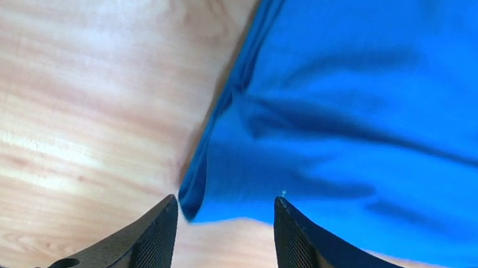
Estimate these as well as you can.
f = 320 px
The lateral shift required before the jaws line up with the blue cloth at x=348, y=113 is 7.4 cm right.
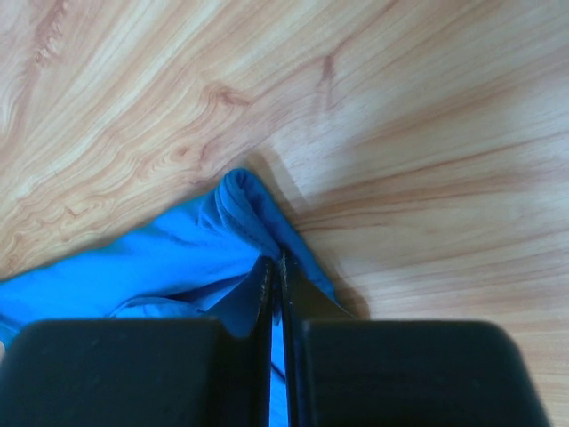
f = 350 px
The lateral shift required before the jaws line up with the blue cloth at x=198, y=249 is 3.8 cm left.
